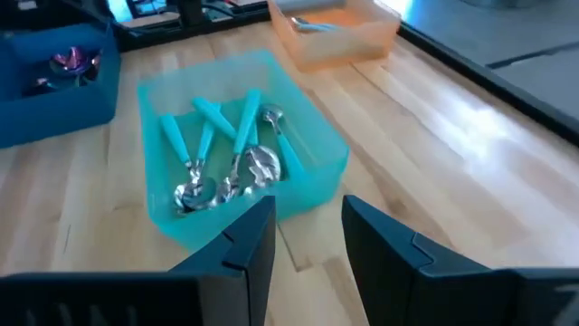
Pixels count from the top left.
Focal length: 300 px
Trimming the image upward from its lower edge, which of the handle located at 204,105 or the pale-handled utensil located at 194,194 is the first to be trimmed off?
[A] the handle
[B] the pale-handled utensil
B

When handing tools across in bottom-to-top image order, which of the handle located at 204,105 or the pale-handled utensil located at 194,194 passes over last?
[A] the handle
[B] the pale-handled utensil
A

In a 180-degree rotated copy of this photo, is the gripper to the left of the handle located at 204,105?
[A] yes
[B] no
A

